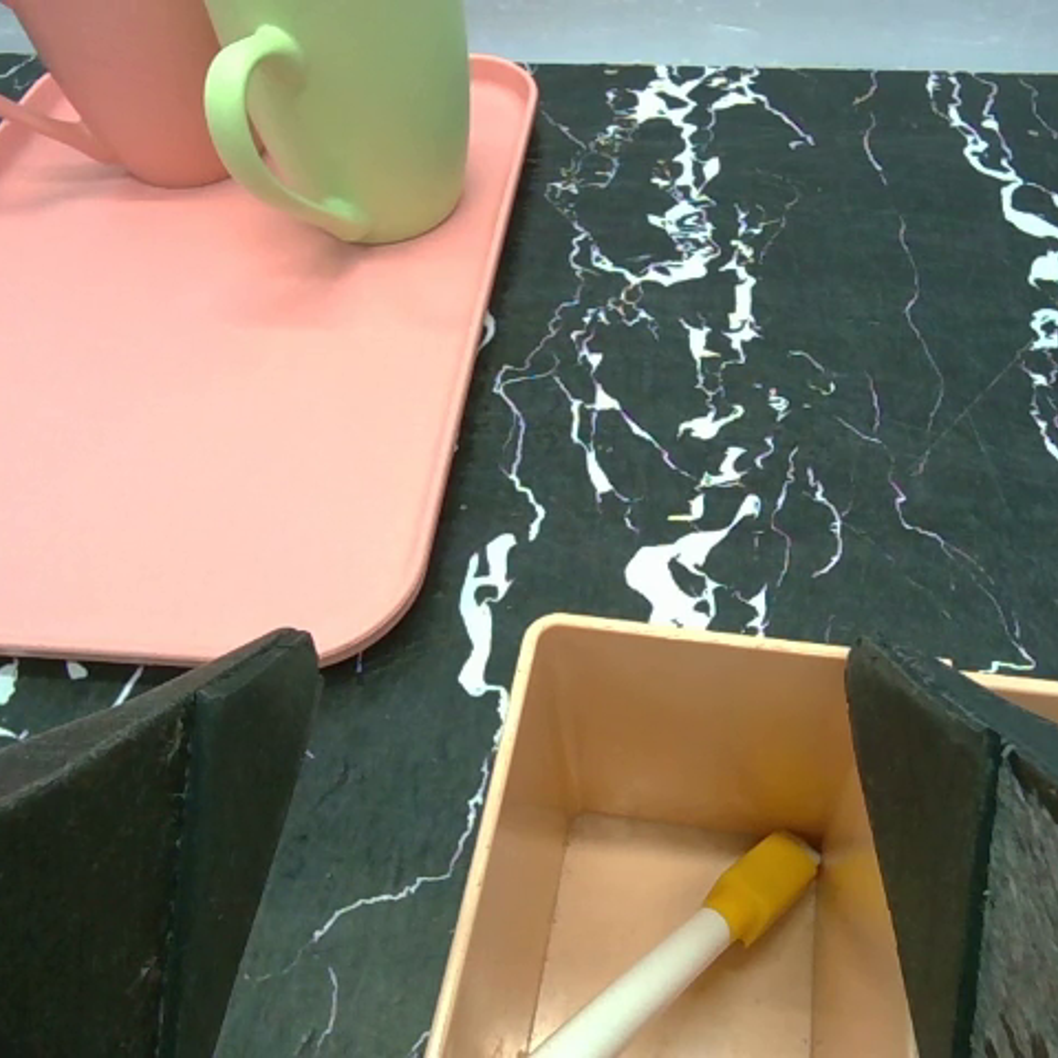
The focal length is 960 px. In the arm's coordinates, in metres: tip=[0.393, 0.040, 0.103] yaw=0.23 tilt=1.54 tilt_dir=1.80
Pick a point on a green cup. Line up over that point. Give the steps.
Green cup: at (333, 71)
Where the gripper would land: (599, 857)
Gap right in the picture ≈ -0.080 m
Gap up in the picture ≈ 0.218 m
Picture right, in the arm's axes = (cos(yaw), sin(yaw)) = (cos(0.23), sin(0.23)) = (0.974, 0.228)
Picture up, in the arm's axes = (-sin(yaw), cos(yaw)) = (-0.228, 0.974)
Move = gap right × picture right + gap up × picture up = -0.080 × (0.974, 0.228) + 0.218 × (-0.228, 0.974) = (-0.128, 0.194) m
New position = tip + move = (0.393, 0.040) + (-0.128, 0.194) = (0.265, 0.234) m
Length of the move = √((-0.128)² + 0.194²) = 0.232 m
Lined up already (within 0.02 m)? 0.232 ≥ 0.02, so no
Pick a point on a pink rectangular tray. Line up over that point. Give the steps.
Pink rectangular tray: at (95, 450)
Where the gripper would land: (599, 857)
Gap right in the picture ≈ -0.160 m
Gap up in the picture ≈ 0.130 m
Picture right, in the arm's axes = (cos(yaw), sin(yaw)) = (cos(0.23), sin(0.23)) = (0.974, 0.228)
Picture up, in the arm's axes = (-sin(yaw), cos(yaw)) = (-0.228, 0.974)
Move = gap right × picture right + gap up × picture up = -0.160 × (0.974, 0.228) + 0.130 × (-0.228, 0.974) = (-0.185, 0.090) m
New position = tip + move = (0.393, 0.040) + (-0.185, 0.090) = (0.208, 0.130) m
Length of the move = √((-0.185)² + 0.090²) = 0.206 m
Lined up already (within 0.02 m)? 0.206 ≥ 0.02, so no
